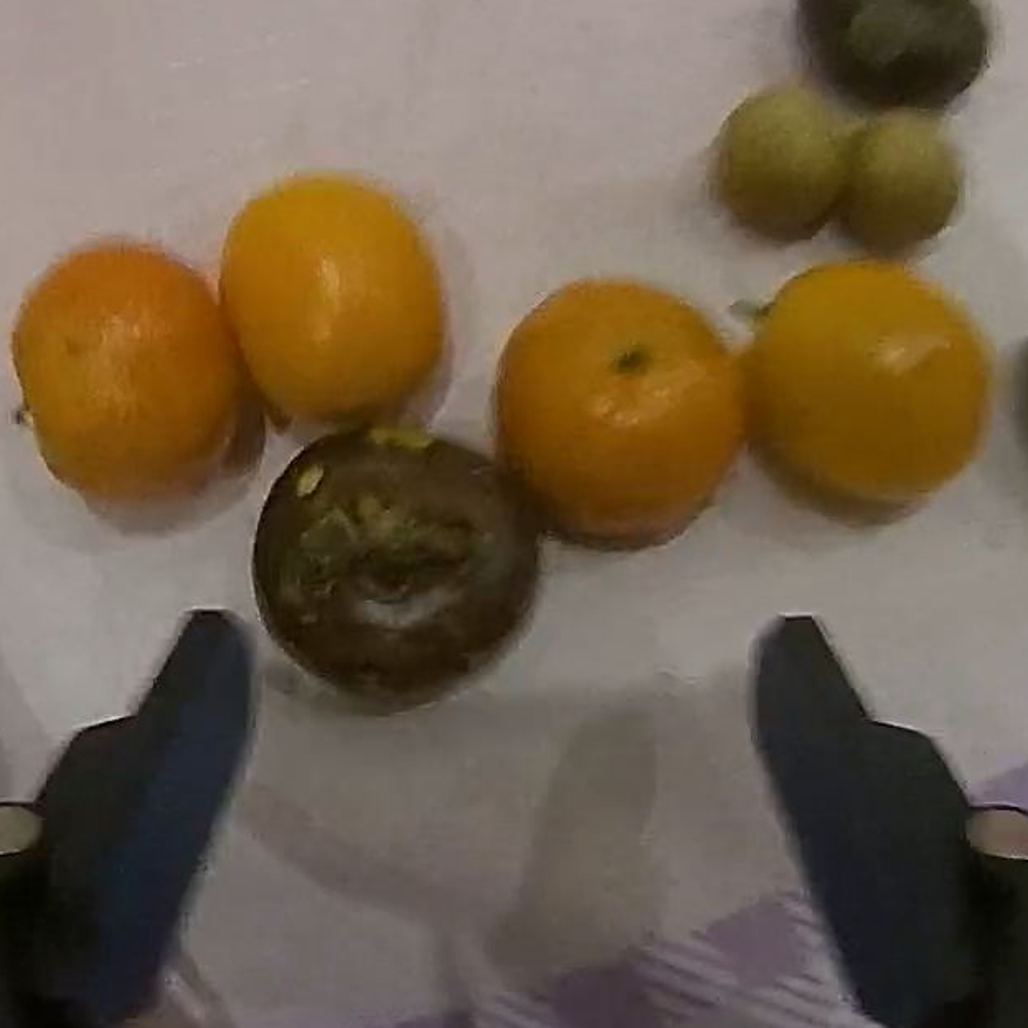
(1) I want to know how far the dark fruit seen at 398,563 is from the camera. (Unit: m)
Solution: about 0.139 meters
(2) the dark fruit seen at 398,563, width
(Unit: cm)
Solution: about 4.1 centimeters
